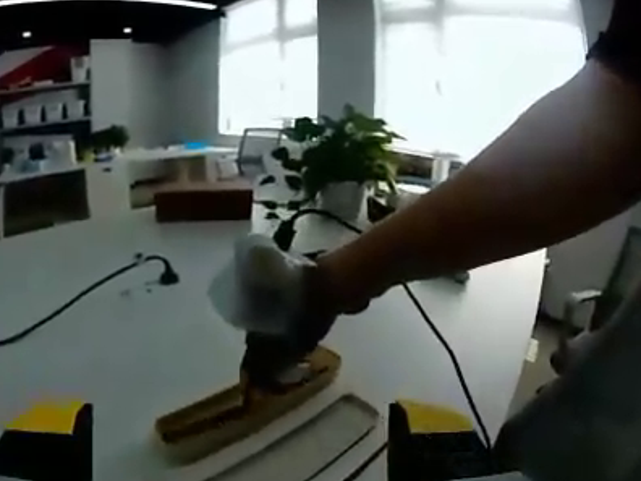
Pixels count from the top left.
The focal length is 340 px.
The range from the camera to the point at <301, 402> is 0.37 metres.
The photo places the point at <322, 18> at a depth of 2.81 metres.
The point at <167, 334> and the point at <301, 402> sit about 0.23 metres from each other.
Along the camera's viewing axis, the point at <379, 21> is 2.48 metres out.
